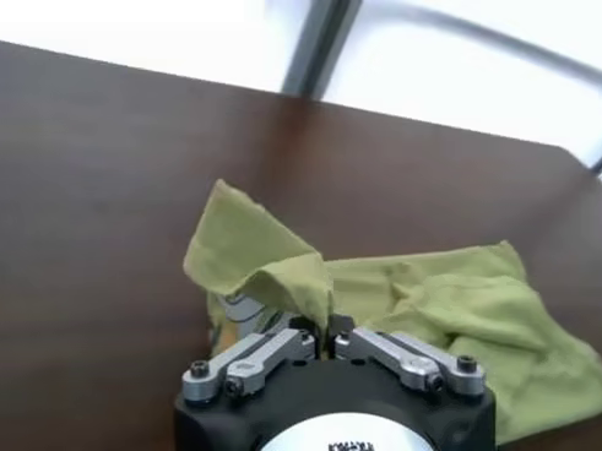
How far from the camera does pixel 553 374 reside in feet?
1.30

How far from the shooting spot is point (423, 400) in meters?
0.15

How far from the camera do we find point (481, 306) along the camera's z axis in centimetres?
40.2

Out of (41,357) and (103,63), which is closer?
(41,357)

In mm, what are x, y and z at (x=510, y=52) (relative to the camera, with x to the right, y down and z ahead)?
(508, -420, 965)

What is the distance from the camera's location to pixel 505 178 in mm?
719

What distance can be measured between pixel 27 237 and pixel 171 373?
0.532 feet

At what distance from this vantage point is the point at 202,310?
0.33 metres

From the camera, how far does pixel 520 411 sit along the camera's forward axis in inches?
14.23

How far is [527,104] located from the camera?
1124 mm

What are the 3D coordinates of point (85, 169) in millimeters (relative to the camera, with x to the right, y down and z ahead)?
(-210, -54, 393)

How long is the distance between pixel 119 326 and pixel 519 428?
1.140 ft

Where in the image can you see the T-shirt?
[427, 306]

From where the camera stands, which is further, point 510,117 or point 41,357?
point 510,117

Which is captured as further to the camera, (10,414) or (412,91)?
(412,91)

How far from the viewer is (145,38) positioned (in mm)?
673

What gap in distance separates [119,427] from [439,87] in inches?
38.52

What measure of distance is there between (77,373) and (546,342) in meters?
0.42
